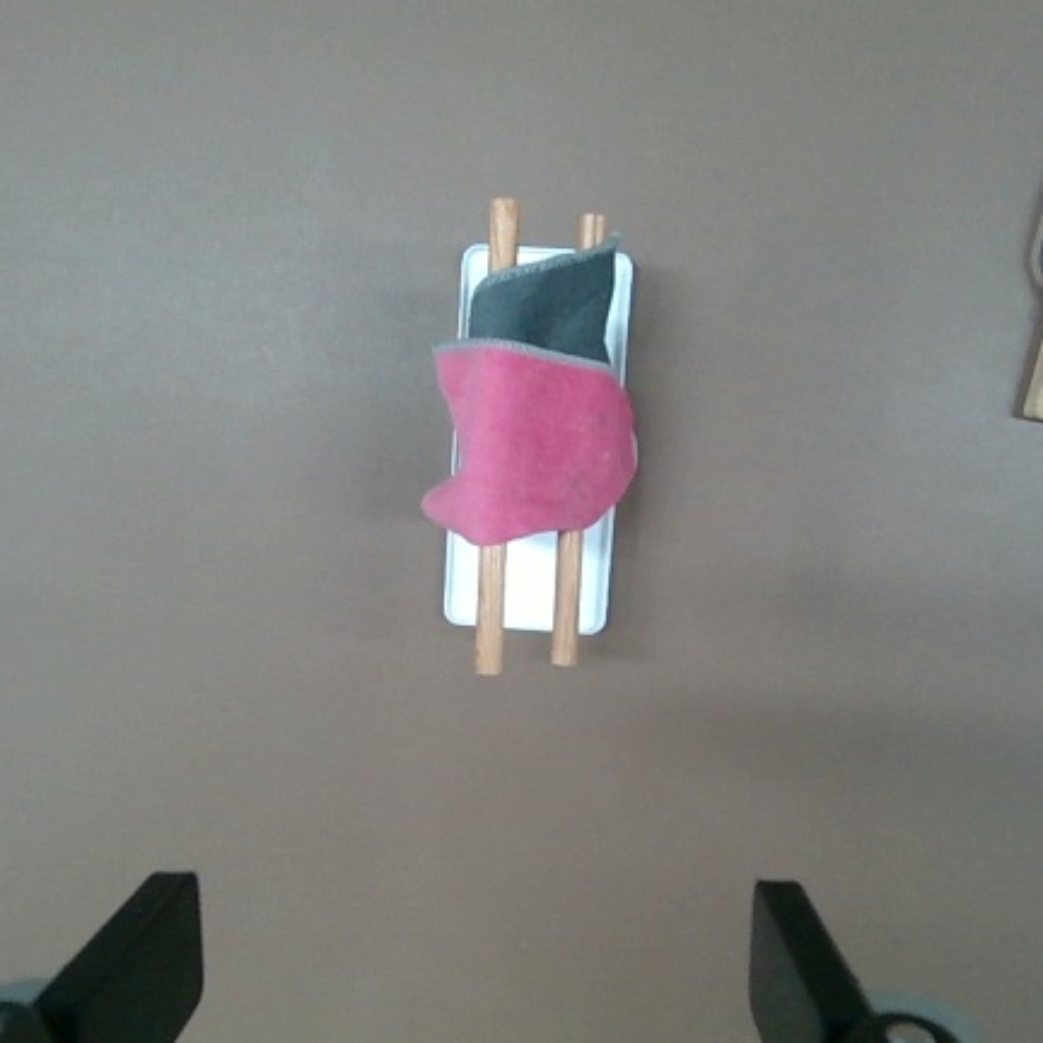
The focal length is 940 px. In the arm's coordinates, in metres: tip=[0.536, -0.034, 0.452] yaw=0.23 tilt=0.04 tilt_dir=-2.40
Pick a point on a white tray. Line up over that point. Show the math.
White tray: at (522, 609)
Spot straight below the gripper: (549, 602)
Error right in the image ≈ -0.017 m
Error up in the image ≈ -0.005 m
Image right, in the arm's axes = (cos(yaw), sin(yaw)) = (cos(0.23), sin(0.23)) = (0.974, 0.228)
Image up, in the arm's axes = (-sin(yaw), cos(yaw)) = (-0.228, 0.974)
Move = error right × image right + error up × image up = -0.017 × (0.974, 0.228) + (-0.005) × (-0.228, 0.974) = (-0.015, -0.009) m
New position = tip + move = (0.536, -0.034) + (-0.015, -0.009) = (0.521, -0.043) m
Distance to move = √((-0.015)² + (-0.009)²) = 0.017 m
Already lined up (within 0.02 m)? 0.017 < 0.02, so yes
